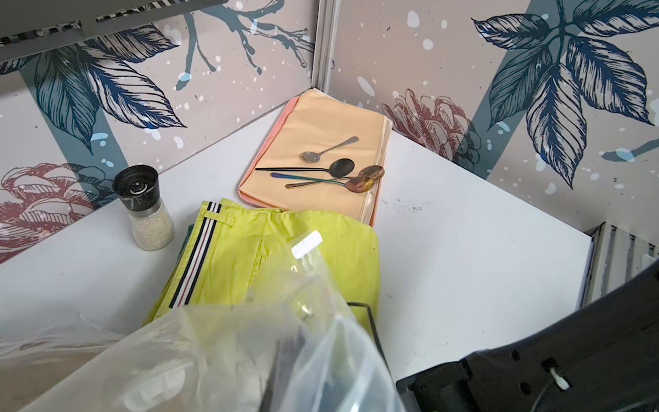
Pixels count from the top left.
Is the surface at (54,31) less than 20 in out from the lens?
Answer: Yep
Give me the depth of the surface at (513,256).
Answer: About 24.4 in
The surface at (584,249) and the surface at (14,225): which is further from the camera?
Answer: The surface at (584,249)
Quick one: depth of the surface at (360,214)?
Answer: About 24.3 in
